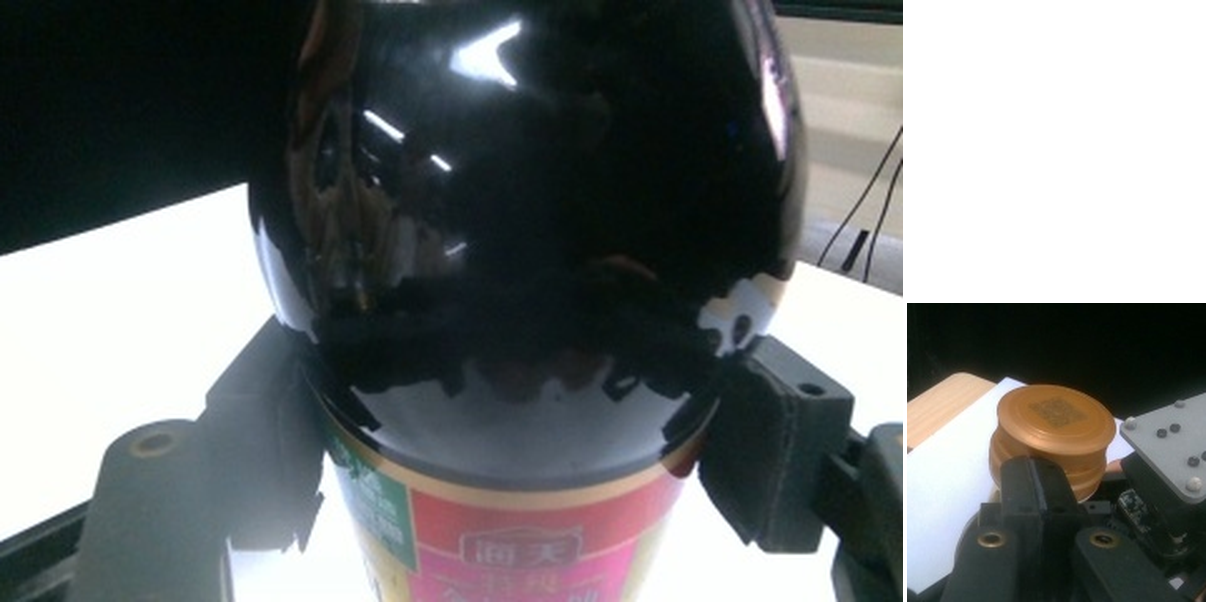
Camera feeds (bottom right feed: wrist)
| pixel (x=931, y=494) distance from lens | 38 cm |
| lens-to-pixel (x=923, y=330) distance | 123 cm |
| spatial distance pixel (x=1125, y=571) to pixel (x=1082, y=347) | 83 cm |
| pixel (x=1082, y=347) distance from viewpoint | 85 cm |
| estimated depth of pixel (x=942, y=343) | 118 cm |
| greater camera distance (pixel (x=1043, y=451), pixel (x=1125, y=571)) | pixel (x=1043, y=451) |
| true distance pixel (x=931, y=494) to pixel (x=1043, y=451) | 30 cm |
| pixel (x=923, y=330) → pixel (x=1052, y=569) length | 134 cm |
